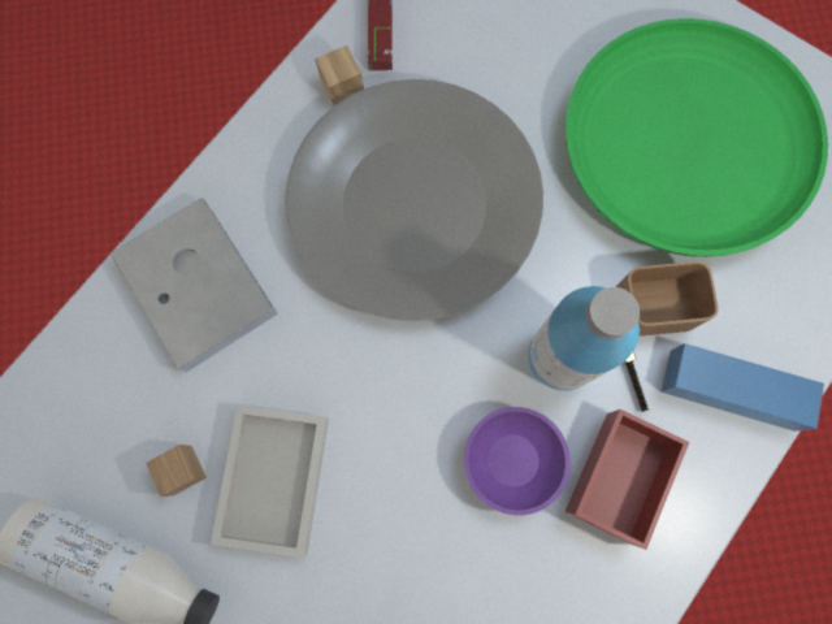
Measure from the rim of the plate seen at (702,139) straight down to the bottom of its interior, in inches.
0.9
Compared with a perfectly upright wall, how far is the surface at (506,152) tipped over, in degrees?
65
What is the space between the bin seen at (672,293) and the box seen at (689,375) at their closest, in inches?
0.6
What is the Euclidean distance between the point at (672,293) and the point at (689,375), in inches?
3.2
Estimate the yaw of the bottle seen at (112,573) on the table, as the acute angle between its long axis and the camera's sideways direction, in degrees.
22
